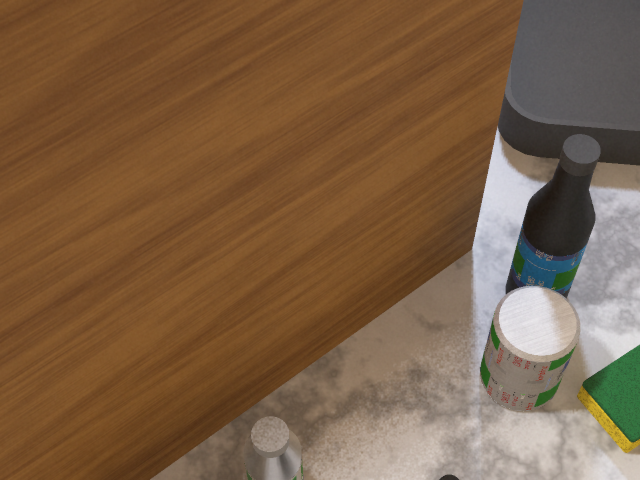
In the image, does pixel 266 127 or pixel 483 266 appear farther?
pixel 483 266

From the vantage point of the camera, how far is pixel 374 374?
3.294 feet

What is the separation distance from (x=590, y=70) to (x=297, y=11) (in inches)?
26.23

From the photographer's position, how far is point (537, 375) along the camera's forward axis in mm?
914

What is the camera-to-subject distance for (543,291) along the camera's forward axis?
3.032 feet

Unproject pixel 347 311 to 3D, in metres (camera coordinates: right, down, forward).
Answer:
(0.025, 0.066, 0.979)

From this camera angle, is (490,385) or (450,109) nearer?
(450,109)

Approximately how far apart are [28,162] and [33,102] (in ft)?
0.134

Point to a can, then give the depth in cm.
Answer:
(529,347), 89.5 cm

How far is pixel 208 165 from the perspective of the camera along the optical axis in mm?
669

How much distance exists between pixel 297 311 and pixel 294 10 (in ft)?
1.146

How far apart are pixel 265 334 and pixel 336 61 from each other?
296mm

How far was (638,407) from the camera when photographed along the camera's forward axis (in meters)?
0.949

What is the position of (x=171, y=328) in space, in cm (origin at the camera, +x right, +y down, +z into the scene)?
(-10.9, 6.5, 78.4)

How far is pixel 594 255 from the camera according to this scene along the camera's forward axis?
3.519ft

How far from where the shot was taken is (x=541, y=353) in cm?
89.2

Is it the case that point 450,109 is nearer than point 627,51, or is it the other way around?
point 450,109

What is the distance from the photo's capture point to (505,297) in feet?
3.030
